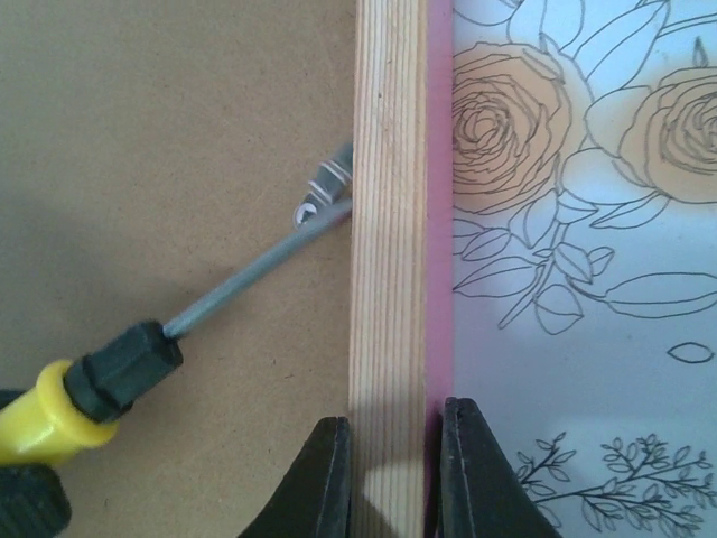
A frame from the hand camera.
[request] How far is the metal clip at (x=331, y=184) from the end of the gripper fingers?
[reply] Roughly 5.6cm.
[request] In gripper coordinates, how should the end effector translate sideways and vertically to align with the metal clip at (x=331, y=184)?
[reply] 1.0cm to the left, 4.3cm up.
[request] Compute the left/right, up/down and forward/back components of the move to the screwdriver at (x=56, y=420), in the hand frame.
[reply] 5.9cm to the left, 0.9cm up, 0.5cm back.
